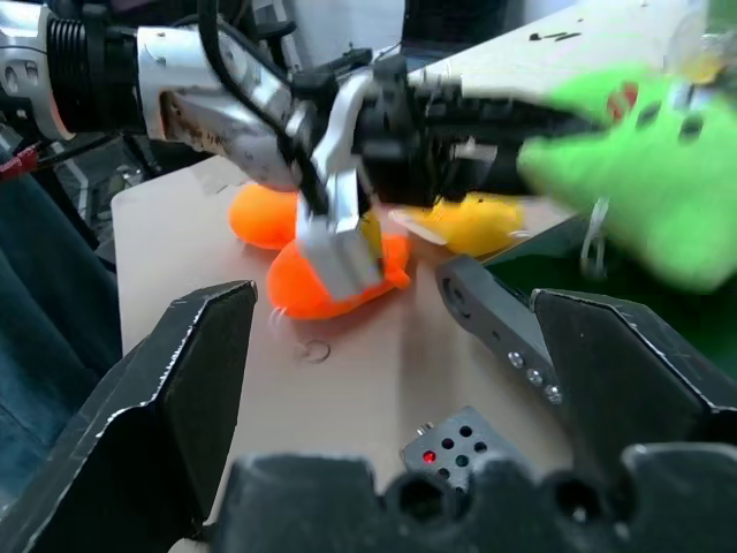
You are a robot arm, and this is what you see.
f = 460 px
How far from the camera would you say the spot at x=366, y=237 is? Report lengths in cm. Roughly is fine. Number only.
20
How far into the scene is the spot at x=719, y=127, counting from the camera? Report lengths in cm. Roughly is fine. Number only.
17
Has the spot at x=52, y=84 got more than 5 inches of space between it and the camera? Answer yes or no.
Yes
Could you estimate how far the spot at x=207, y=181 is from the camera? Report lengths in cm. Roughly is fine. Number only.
57
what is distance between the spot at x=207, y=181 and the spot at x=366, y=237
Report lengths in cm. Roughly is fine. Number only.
43
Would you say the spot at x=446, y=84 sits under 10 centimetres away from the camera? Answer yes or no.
No
